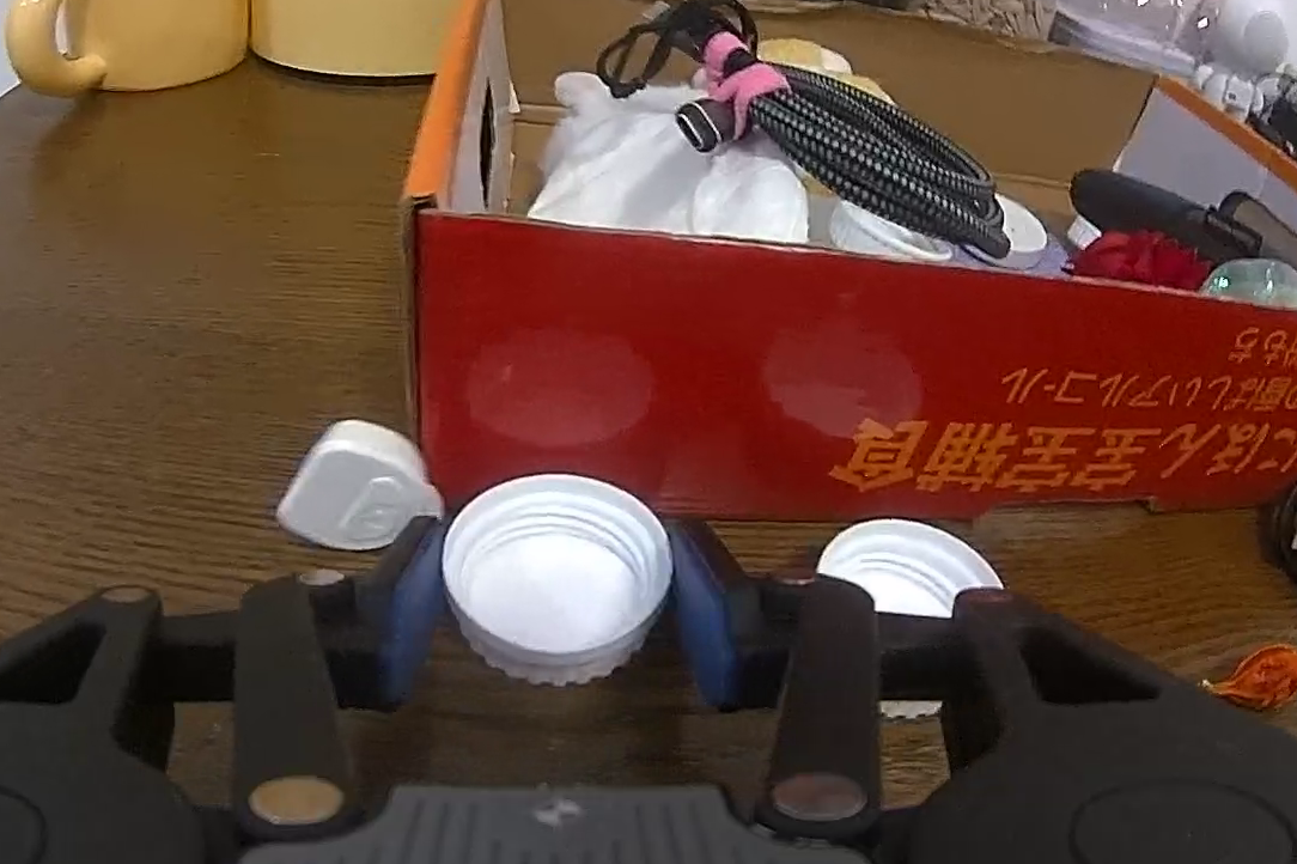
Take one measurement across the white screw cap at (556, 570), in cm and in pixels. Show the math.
Real span ≈ 3.5 cm
Edges: (552, 685), (561, 475)
Span in the image = √((561 − 552)² + (685 − 475)²) = 210 px
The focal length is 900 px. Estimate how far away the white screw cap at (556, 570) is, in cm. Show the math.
Distance from the camera = focal length × real span ÷ span in the image = 900 × 3.5 ÷ 210 = 15.0 cm
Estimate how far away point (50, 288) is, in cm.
24.1
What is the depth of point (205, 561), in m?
0.167
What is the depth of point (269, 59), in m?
0.404
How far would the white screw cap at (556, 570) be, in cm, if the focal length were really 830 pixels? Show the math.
Distance from the camera = focal length × real span ÷ span in the image = 830 × 3.5 ÷ 210 = 13.8 cm
